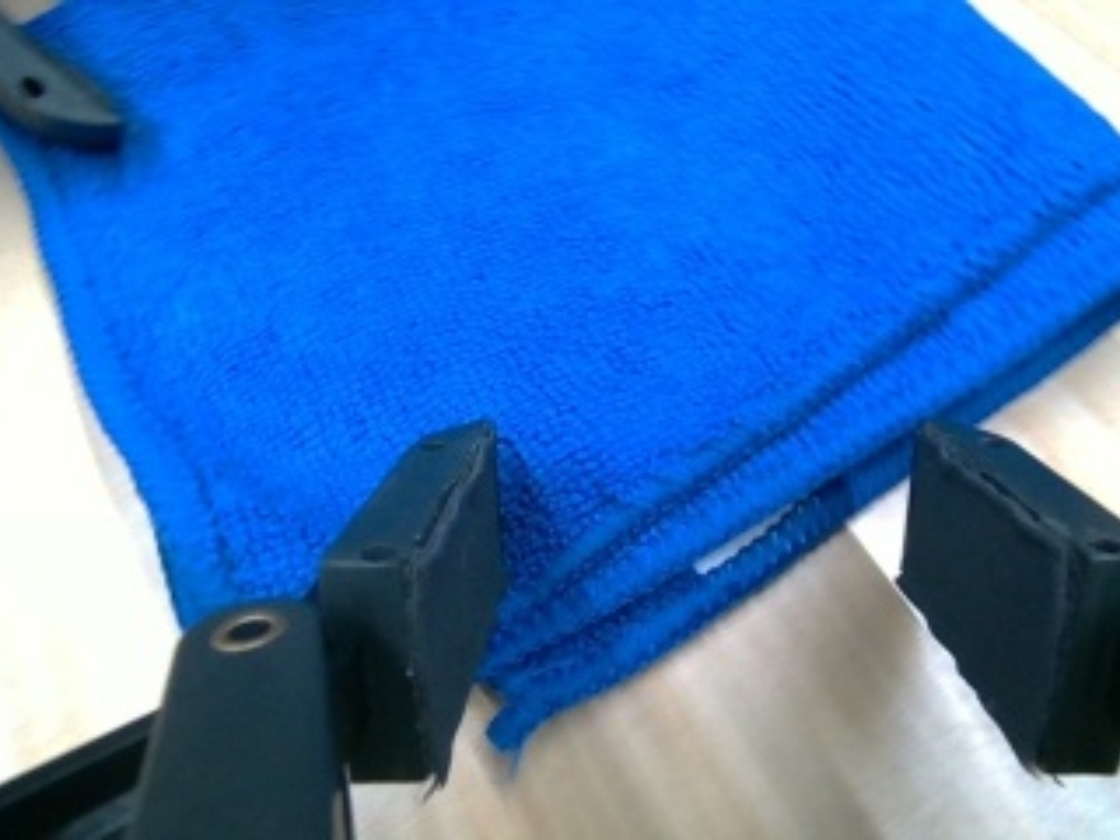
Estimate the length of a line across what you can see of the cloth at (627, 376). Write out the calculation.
Actual size ≈ 15.2 cm
Opposite edges: (82, 376), (1044, 376)
Apparent size = 1044 - 82 = 962 px
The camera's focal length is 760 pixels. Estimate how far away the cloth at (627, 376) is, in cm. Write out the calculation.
Depth = focal length * actual size / apparent size = 760 * 15.2 / 962 = 12.0 cm
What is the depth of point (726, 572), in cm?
10.8
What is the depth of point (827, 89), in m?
0.13
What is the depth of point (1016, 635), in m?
0.07
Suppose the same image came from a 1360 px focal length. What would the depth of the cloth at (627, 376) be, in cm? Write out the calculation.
Depth = focal length * actual size / apparent size = 1360 * 15.2 / 962 = 21.5 cm
